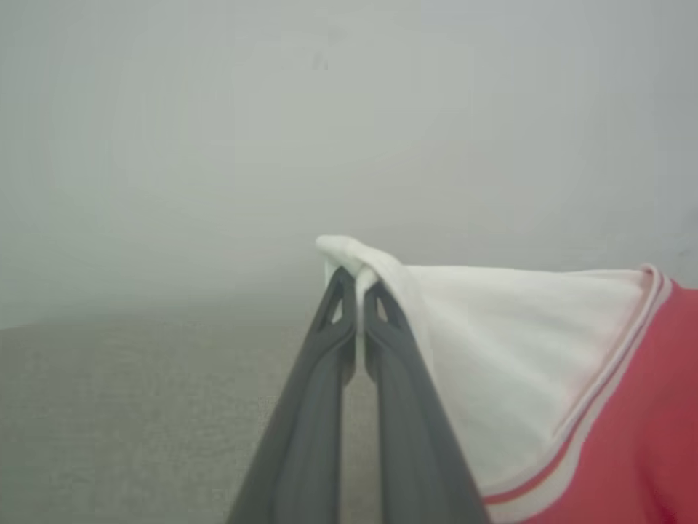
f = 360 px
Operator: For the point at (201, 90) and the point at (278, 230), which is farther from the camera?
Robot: The point at (278, 230).
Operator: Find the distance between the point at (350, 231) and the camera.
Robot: 505mm.
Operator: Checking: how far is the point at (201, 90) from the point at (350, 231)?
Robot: 249mm.
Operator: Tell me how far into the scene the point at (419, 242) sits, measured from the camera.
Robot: 524mm.
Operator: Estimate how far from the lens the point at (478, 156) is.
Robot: 467mm.
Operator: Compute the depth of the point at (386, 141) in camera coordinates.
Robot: 448mm.
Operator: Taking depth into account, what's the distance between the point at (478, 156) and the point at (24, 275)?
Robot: 648mm.
